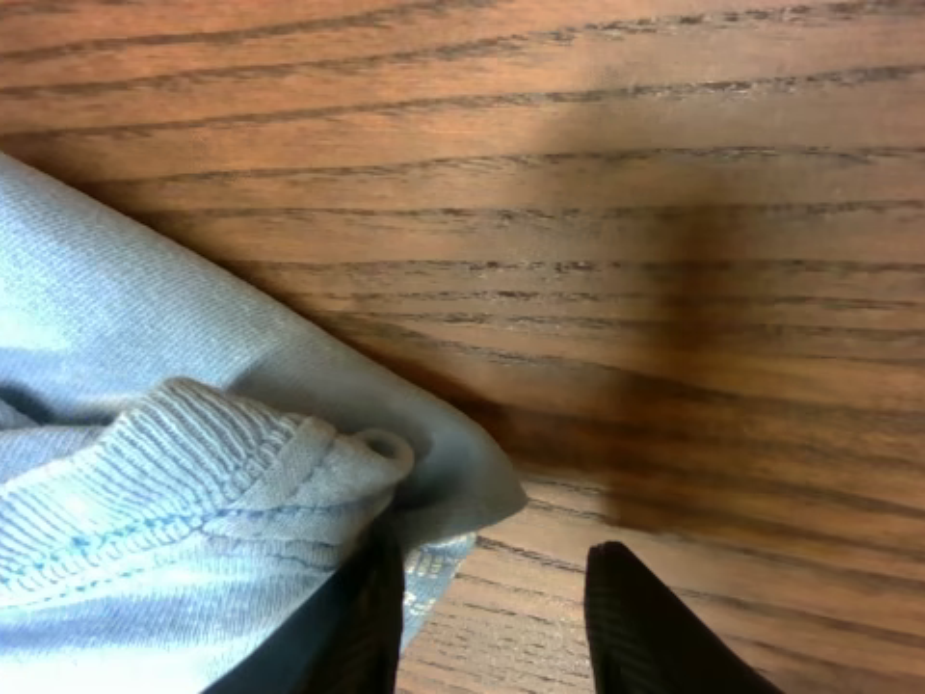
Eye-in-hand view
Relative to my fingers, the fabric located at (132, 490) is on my left.
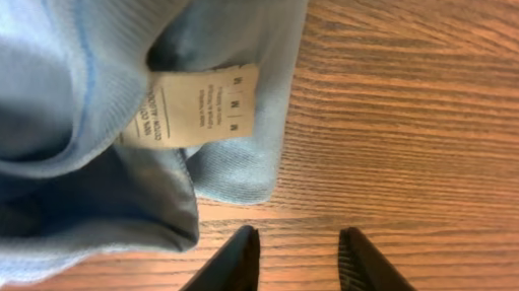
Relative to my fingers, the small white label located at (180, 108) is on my left.
